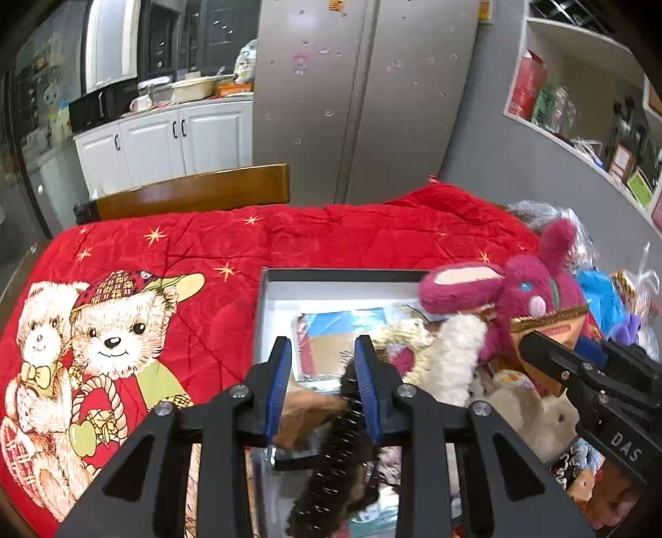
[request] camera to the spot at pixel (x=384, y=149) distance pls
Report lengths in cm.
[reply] About 101 cm
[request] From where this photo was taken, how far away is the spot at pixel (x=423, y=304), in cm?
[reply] About 19 cm
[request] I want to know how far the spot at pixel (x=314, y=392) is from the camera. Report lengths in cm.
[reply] About 13 cm
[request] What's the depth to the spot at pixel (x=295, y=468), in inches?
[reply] About 5 in
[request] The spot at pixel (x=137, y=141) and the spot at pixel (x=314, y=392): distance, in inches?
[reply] About 67 in
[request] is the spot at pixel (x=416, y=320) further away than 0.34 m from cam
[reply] Nope
